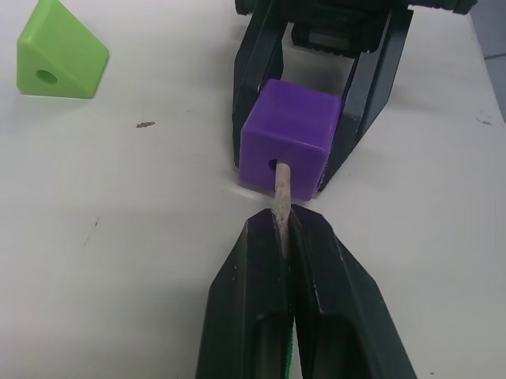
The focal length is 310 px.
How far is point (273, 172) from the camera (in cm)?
10.5
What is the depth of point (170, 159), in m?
0.119
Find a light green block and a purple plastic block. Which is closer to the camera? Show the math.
Light green block: pixel (62, 59), depth ≈ 11.9 cm
Purple plastic block: pixel (288, 128), depth ≈ 9.8 cm
Comparison: 9.8 < 11.9
Closer to the camera: purple plastic block
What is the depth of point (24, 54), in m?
0.113
